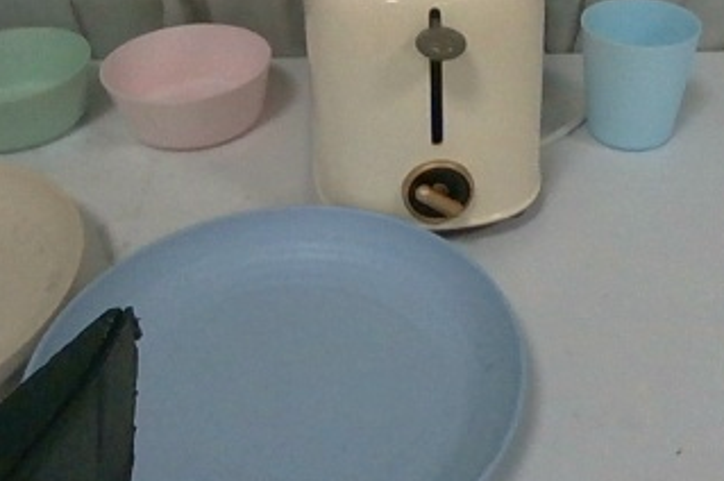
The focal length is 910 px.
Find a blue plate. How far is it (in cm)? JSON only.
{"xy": [332, 361], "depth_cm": 43.7}
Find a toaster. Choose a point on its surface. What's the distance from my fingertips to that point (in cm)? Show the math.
Where the fingertips would meet: at (467, 314), depth: about 10.0 cm
Toaster: at (423, 32), depth: about 44.3 cm
Forward = object depth - fingertip depth = 44.3 - 10.0 = 34.3 cm
Right of the fingertips: about 0.5 cm
Down from the fingertips: about -6.1 cm
Total distance = sqrt(forward^2 + right^2 + down^2) = sqrt(34.3^2 + 0.5^2 + (-6.1)^2) = 34.8 cm
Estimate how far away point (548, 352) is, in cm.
44.6
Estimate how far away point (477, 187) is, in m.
0.498
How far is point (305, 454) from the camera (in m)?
0.390
